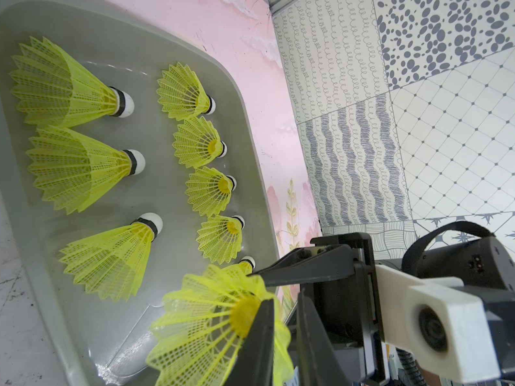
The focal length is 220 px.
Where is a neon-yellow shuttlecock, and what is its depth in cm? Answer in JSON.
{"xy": [78, 167], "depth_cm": 17.8}
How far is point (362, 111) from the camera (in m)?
0.638
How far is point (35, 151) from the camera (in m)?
0.175
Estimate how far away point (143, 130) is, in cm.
26.0
